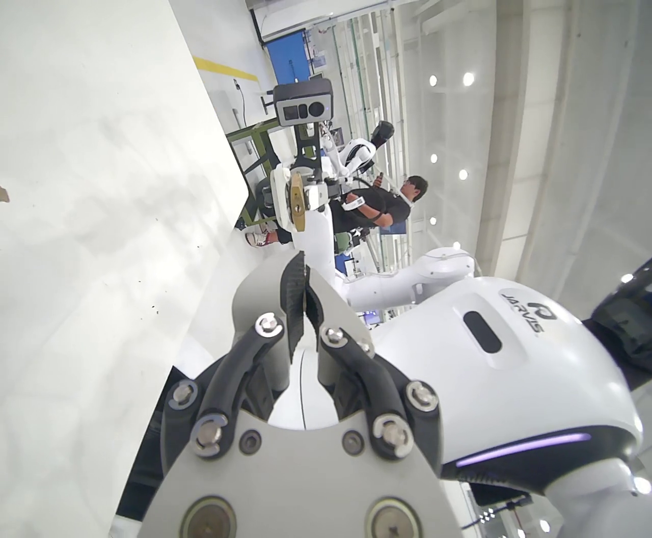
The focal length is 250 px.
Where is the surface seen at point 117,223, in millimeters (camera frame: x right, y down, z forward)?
(-222, -56, 274)

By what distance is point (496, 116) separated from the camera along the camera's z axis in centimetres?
329.1

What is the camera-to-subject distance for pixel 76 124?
24.0cm

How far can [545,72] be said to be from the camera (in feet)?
7.75

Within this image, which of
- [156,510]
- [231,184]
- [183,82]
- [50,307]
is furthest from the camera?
[231,184]

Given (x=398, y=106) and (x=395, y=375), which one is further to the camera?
(x=398, y=106)

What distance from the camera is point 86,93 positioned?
256 millimetres

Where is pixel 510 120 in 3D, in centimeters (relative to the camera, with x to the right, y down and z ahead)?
(275.9, -206.2, 310.6)

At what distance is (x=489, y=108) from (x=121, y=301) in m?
4.86

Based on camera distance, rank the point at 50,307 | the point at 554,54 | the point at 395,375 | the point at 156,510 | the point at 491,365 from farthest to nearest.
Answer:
the point at 554,54
the point at 491,365
the point at 50,307
the point at 395,375
the point at 156,510

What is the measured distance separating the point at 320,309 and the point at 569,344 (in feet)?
1.12

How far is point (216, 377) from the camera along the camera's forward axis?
0.07 metres

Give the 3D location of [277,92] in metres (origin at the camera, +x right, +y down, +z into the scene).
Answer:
(-0.034, -0.198, 0.263)

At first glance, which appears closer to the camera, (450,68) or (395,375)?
(395,375)

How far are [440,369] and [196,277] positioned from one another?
0.39 m

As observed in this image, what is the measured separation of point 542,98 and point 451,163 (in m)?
2.06

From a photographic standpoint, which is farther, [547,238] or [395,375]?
[547,238]

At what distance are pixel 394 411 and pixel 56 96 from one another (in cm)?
38.8

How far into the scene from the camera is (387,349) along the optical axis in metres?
0.37

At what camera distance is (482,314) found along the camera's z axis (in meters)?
0.33

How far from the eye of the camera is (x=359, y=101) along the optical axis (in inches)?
206.74

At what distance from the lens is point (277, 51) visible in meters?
4.73

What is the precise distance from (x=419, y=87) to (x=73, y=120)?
5.92 m
